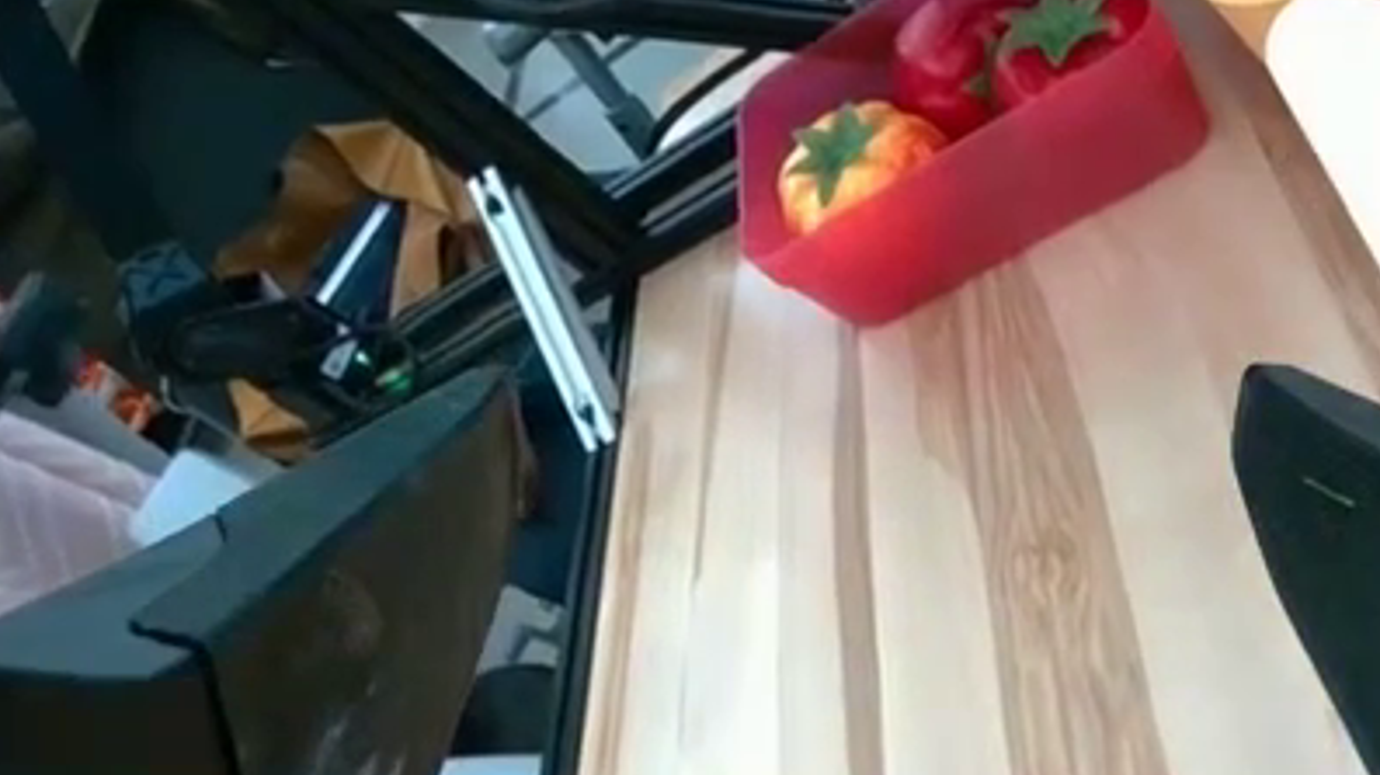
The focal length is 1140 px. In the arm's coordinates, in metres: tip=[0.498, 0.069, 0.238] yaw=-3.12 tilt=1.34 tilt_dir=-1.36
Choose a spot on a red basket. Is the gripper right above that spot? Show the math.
Red basket: at (1082, 147)
Where the gripper would land: below the image
Error right in the image: about -0.013 m
Error up in the image: about 0.276 m
Image right, in the arm's axes = (cos(yaw), sin(yaw)) = (cos(-3.12), sin(-3.12)) = (-1.000, -0.022)
Image up, in the arm's axes = (-sin(yaw), cos(yaw)) = (0.022, -1.000)
Move = error right * image right + error up * image up = -0.013 * (-1.000, -0.022) + 0.276 * (0.022, -1.000) = (0.019, -0.276) m
New position = tip + move = (0.498, 0.069) + (0.019, -0.276) = (0.517, -0.207) m
Length of the move = sqrt(0.019^2 + (-0.276)^2) = 0.277 m
Lined up (within 0.02 m)? 0.277 >= 0.02, so no
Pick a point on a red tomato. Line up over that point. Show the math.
Red tomato: at (1065, 33)
Where the gripper would land: below the image
Error right in the image: about 0.003 m
Error up in the image: about 0.299 m
Image right, in the arm's axes = (cos(yaw), sin(yaw)) = (cos(-3.12), sin(-3.12)) = (-1.000, -0.022)
Image up, in the arm's axes = (-sin(yaw), cos(yaw)) = (0.022, -1.000)
Move = error right * image right + error up * image up = 0.003 * (-1.000, -0.022) + 0.299 * (0.022, -1.000) = (0.004, -0.299) m
New position = tip + move = (0.498, 0.069) + (0.004, -0.299) = (0.502, -0.230) m
Length of the move = sqrt(0.004^2 + (-0.299)^2) = 0.299 m
Lined up before the move (within 0.02 m)? 0.299 >= 0.02, so no
